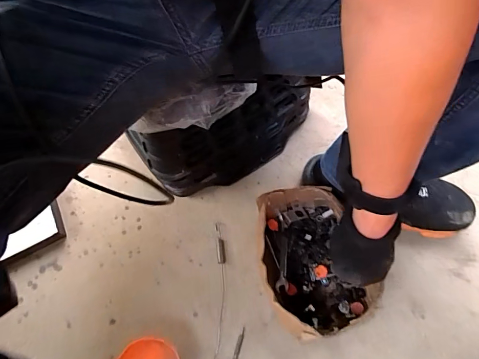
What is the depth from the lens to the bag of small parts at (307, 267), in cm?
51.2
